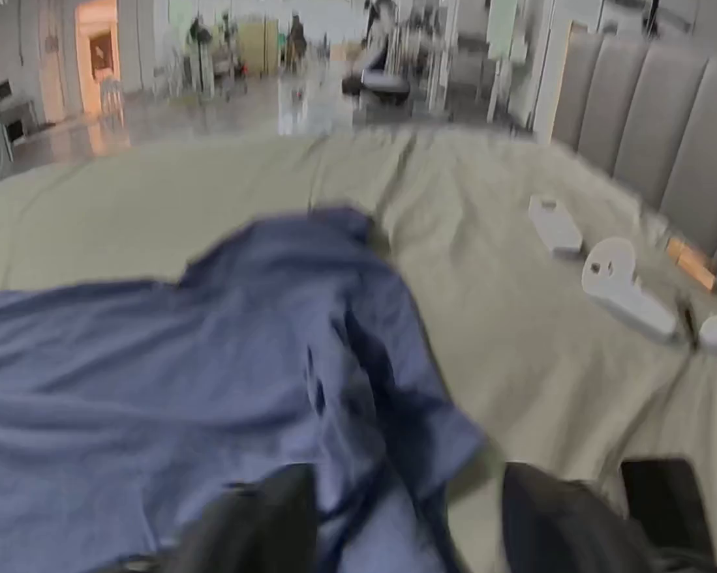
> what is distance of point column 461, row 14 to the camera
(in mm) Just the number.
4248
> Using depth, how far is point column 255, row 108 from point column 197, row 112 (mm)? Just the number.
804
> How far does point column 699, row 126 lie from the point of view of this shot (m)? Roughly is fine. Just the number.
0.38
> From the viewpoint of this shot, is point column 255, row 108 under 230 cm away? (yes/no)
No
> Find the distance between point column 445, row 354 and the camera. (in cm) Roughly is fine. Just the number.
29
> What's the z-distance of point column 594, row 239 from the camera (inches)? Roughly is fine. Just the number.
18
